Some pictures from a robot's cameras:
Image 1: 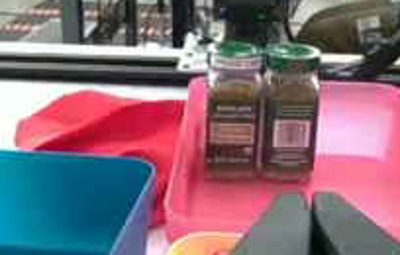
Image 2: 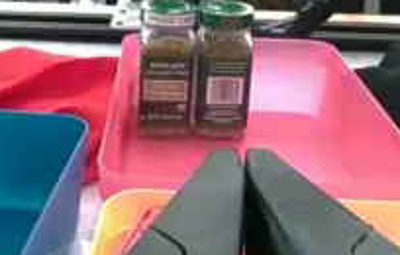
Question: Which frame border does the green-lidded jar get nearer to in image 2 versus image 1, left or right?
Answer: left

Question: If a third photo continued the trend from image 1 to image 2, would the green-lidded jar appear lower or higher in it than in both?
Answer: higher

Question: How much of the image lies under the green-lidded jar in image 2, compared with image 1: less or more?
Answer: more

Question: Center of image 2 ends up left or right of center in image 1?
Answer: right

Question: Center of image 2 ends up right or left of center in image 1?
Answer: right

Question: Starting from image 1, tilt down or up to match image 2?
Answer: down

